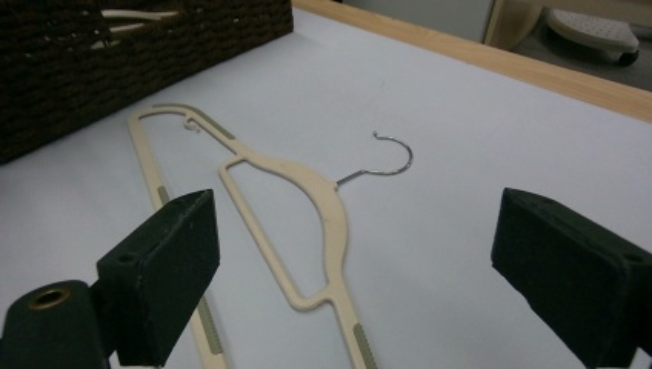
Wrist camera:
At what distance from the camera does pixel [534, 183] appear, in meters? 0.256
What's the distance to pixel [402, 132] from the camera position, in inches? 12.1
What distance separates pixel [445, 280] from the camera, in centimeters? 20.9
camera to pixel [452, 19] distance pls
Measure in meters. 1.380
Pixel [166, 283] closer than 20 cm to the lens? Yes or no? yes
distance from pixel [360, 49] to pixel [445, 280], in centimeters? 31.4
